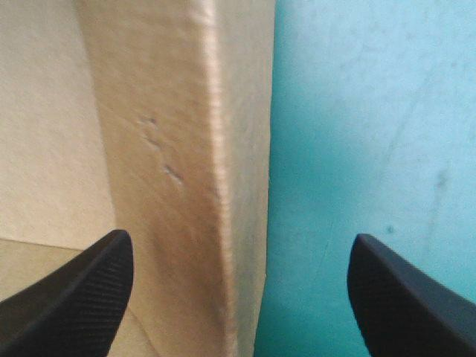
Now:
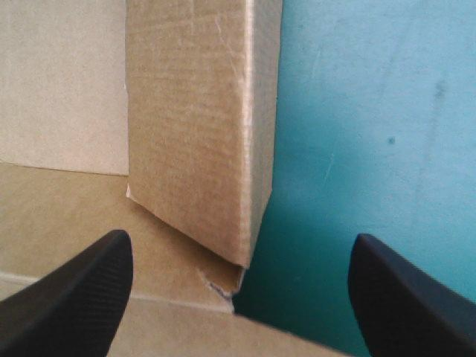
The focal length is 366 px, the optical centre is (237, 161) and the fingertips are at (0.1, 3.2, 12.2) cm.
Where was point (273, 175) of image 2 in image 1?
[267, 259]
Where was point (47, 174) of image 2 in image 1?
[30, 247]
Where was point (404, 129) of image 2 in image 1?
[403, 218]
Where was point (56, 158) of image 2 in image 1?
[39, 233]
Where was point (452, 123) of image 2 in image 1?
[453, 215]
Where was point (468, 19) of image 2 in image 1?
[474, 107]
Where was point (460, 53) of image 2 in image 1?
[464, 143]
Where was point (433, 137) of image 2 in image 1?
[434, 228]
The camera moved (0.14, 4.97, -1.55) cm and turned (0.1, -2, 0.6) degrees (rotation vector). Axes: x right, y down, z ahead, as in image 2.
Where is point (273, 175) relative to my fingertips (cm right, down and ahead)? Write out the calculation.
Match in image 1: (267, 259)
Lens distortion: small
Without the rotation = (267, 259) rotated by (-0.1, 2, -0.6) degrees = (281, 260)
Shift in y = 260 - 175 = 85 px
Pixels from centre = 260 - 161 = 99 px
Depth = (focal length * move down - pixels from centre * move ahead) / shift = (366 * 4.97 - 99 * (-1.55)) / 85 = (1819.02 - (-153.45)) / 85 = 1972.47 / 85 = 23.2 cm
Right of the camera = (x - centre x) * depth / focal length = (273 - 237) * 23.2 / 366 = 2.3 cm
Down from the camera = (y - centre y) * depth / focal length = (175 - 161) * 23.2 / 366 = 0.9 cm
Offset = (right, down, depth) - fingertips = (2.3, 0.9, 23.2) - (0.1, 3.2, 12.2) = (2.2, -2.3, 11.0) cm
Would the fingertips close on that exact spot? no
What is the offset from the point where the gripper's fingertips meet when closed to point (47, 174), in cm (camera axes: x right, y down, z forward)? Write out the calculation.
Match in image 1: (30, 247)
Lens distortion: small
Without the rotation = (30, 247) rotated by (-0.1, 2, -0.6) degrees = (47, 248)
Shift in y = 248 - 174 = 74 px
Pixels from centre = 248 - 161 = 87 px
Depth = (focal length * move down - pixels from centre * move ahead) / shift = (366 * 4.97 - 87 * (-1.55)) / 74 = (1819.02 - (-134.85)) / 74 = 1953.87 / 74 = 26.4 cm
Right of the camera ~ -13.5 cm
Down from the camera ~ 1.0 cm
Offset = (right, down, depth) - fingertips = (-13.5, 1.0, 26.4) - (0.1, 3.2, 12.2) = (-13.6, -2.2, 14.2) cm
Would the fingertips close on that exact spot? no
